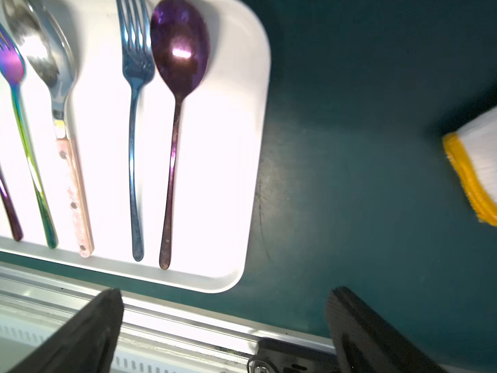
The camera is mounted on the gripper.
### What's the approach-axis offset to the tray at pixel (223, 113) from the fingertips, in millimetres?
109 millimetres.

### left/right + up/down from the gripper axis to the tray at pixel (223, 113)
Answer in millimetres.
2 millimetres to the left and 53 millimetres up.

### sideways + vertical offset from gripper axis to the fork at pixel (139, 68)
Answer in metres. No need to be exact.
0.06 metres to the left and 0.08 metres up.

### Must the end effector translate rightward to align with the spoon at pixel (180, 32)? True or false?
false

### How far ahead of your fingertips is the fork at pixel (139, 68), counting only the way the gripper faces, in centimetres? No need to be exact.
12 centimetres.

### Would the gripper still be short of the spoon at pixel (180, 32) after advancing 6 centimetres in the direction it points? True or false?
true

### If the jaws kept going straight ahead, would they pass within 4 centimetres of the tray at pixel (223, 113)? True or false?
false

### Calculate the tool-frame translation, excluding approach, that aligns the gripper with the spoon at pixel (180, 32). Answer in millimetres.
29 millimetres to the left and 100 millimetres up.

